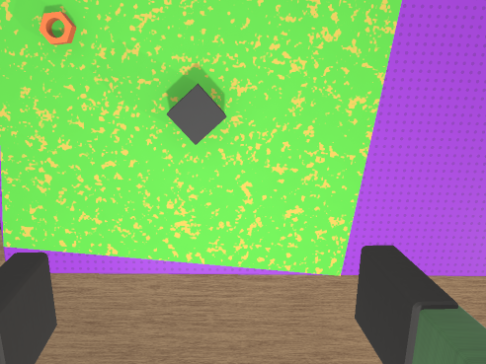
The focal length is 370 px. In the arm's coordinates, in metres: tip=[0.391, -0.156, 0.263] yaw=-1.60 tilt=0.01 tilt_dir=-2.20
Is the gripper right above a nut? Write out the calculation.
Nut: pixel (48, 24)
Spot straight below the gripper: (201, 138)
Gap right in the image ≈ -0.135 m
Gap up in the image ≈ 0.100 m
Image right, in the arm's axes = (cos(yaw), sin(yaw)) = (cos(-1.60), sin(-1.60)) = (-0.029, -1.000)
Image up, in the arm's axes = (-sin(yaw), cos(yaw)) = (1.000, -0.029)
Move = gap right × image right + gap up × image up = -0.135 × (-0.029, -1.000) + 0.100 × (1.000, -0.029) = (0.104, 0.132) m
Target = tip + move = (0.391, -0.156) + (0.104, 0.132) = (0.495, -0.024) m
Length of the move = √(0.104² + 0.132²) = 0.168 m
Lined up (within 0.02 m)? 0.168 ≥ 0.02, so no
